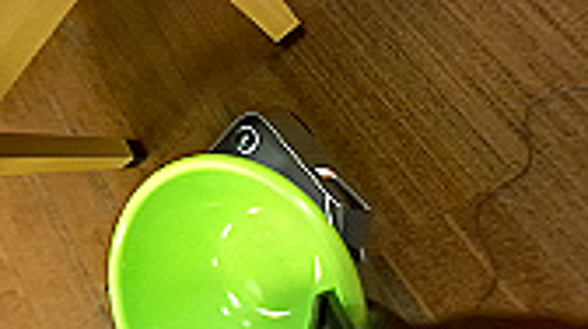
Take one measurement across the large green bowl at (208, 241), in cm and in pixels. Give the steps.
Actual size: about 11.4 cm
Opposite edges: (113, 241), (341, 241)
Apparent size = 341 - 113 = 228 px
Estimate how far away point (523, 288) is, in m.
0.702
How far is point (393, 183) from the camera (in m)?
0.785
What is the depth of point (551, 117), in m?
0.671
